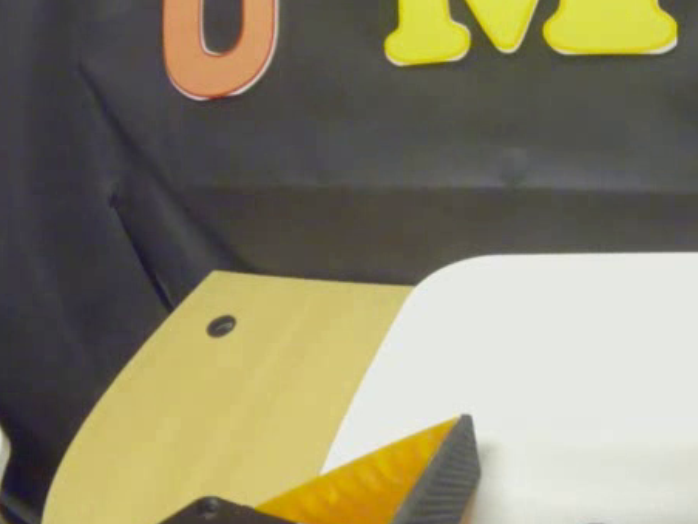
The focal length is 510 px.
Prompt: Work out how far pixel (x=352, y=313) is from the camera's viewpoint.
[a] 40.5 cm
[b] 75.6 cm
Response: [b] 75.6 cm

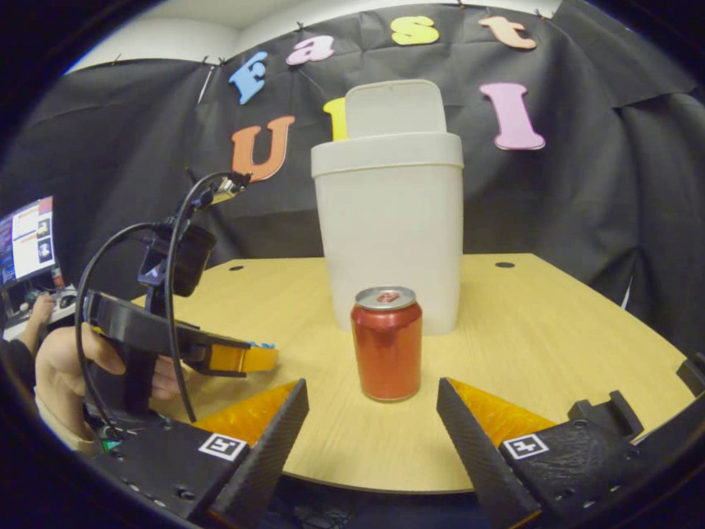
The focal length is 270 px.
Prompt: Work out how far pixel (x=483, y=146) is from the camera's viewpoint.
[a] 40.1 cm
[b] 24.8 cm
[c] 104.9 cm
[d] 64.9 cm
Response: [d] 64.9 cm

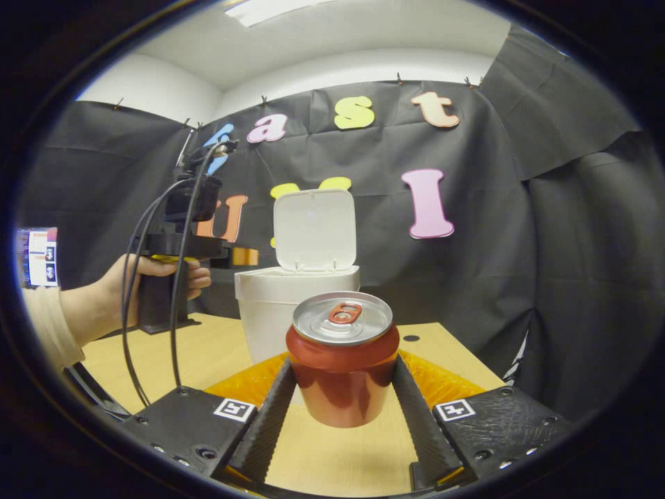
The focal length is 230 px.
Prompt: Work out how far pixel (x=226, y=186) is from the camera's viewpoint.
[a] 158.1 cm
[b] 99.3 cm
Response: [b] 99.3 cm

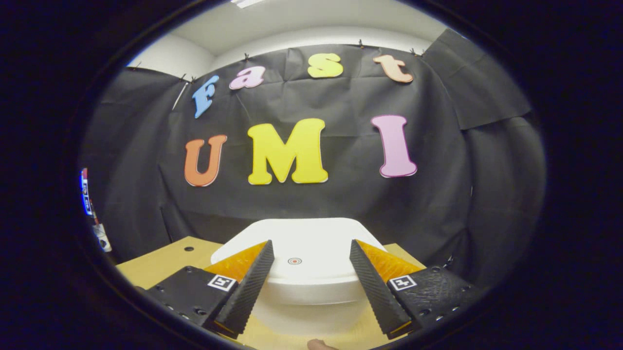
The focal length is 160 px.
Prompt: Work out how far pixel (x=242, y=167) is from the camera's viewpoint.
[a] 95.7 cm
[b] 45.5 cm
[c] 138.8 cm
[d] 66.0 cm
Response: [d] 66.0 cm

